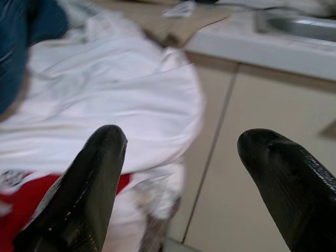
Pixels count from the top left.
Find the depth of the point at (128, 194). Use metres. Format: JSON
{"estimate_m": 0.22}
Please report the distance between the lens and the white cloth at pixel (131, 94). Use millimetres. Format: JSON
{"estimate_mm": 232}
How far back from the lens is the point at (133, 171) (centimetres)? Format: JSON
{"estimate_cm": 21}
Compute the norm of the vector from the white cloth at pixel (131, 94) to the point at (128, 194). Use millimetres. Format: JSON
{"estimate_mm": 105}
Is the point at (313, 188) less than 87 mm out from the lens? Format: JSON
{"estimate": true}
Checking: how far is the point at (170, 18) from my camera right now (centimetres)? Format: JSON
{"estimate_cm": 42}
